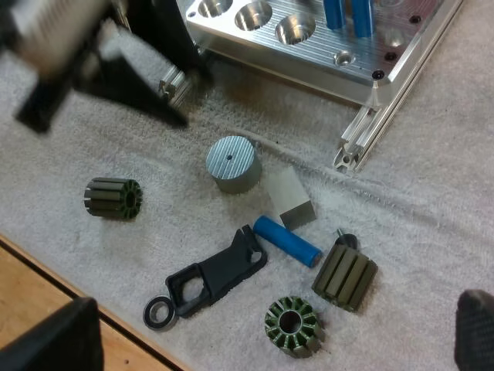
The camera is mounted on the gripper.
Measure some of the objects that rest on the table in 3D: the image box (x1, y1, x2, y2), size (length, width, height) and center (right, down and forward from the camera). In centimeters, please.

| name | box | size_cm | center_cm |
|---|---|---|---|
| gray rectangular block | [266, 167, 316, 230] | [4.1, 2.9, 3.8] | [4.0, 1.5, 42.1] |
| black plastic bracket | [166, 226, 267, 318] | [9.3, 4.2, 1.6] | [-2.6, 7.9, 42.1] |
| silver metal cylinder | [206, 136, 262, 194] | [5.0, 4.7, 2.8] | [-1.1, -1.8, 46.2] |
| green slotted motor rotor | [84, 178, 142, 220] | [4.3, 3.8, 3.9] | [-13.3, 1.6, 47.8] |

